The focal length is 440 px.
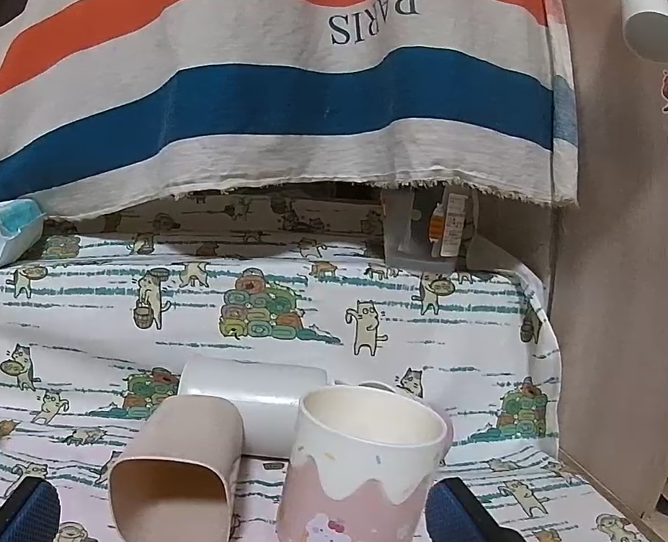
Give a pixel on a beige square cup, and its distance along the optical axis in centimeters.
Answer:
[183,479], 26.0 centimeters

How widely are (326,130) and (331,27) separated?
114mm

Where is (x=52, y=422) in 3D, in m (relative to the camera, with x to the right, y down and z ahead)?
(-0.269, 0.140, 0.345)

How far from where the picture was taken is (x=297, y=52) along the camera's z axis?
38.0 cm

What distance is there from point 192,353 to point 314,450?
0.216 m

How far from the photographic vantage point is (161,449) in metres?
0.208

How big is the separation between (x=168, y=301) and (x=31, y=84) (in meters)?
0.302

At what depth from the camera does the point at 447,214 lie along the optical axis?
0.405 meters

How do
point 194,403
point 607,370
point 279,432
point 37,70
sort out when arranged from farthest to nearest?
point 37,70 > point 607,370 > point 279,432 > point 194,403

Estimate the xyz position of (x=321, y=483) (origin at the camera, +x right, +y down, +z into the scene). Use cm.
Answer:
(-0.3, 10.1, 19.6)

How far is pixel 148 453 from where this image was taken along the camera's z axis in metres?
0.200

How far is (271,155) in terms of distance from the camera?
37.7 centimetres

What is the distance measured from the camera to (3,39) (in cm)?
38.3

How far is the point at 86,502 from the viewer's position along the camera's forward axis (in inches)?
9.36

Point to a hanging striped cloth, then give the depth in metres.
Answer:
(172,47), 0.347 metres

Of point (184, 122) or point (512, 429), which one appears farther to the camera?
point (512, 429)

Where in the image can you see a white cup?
[266, 396]

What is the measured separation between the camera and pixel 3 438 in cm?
29.2

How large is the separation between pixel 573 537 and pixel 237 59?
0.458 meters

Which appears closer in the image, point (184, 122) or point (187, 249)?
point (184, 122)
